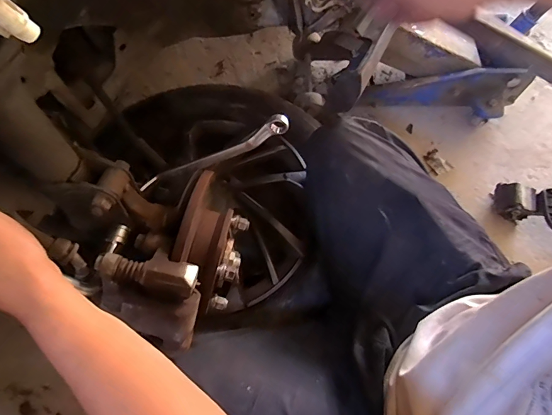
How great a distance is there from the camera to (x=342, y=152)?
1.877 feet

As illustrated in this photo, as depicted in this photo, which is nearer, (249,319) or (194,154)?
(249,319)

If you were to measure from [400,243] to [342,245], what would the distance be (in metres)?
0.09

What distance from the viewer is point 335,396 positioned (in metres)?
0.46

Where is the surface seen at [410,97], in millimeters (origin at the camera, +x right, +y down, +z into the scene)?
(353, -289, 957)

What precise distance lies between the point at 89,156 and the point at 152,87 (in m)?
0.71

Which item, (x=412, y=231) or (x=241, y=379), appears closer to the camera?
(x=241, y=379)

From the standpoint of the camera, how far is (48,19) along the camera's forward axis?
1.622 feet

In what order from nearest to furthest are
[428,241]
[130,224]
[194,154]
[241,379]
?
[130,224] < [241,379] < [428,241] < [194,154]

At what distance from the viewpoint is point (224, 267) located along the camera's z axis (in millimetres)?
450

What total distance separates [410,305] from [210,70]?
2.797 feet

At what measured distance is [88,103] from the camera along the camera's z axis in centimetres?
61.3

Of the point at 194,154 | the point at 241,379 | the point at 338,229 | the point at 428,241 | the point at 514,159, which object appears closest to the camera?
the point at 241,379

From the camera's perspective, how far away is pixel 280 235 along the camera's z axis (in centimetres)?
67.2

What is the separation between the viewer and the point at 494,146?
3.136 feet

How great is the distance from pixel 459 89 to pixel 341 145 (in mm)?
515

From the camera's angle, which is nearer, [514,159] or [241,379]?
[241,379]

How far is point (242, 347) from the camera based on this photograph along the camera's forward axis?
50.0 centimetres

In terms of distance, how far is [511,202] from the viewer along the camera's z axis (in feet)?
2.72

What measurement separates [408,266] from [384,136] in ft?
0.74

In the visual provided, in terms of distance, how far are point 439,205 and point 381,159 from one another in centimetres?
10.9

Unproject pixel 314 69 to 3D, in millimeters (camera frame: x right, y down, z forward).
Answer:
(112, -403, 1060)

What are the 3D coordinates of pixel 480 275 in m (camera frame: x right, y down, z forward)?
(0.261, 0.087, 0.463)
